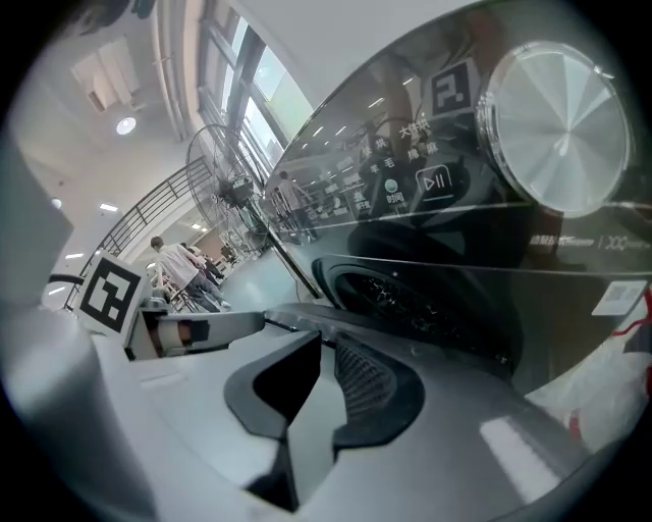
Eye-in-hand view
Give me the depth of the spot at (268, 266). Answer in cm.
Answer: 272.4 centimeters.
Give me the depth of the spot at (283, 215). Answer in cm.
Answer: 26.1 centimeters.
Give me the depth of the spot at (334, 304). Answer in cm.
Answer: 49.7 centimeters.
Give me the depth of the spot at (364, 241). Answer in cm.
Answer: 14.4 centimeters.
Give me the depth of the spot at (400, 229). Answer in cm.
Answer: 10.6 centimeters.
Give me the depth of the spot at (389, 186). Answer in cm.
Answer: 9.0 centimeters.
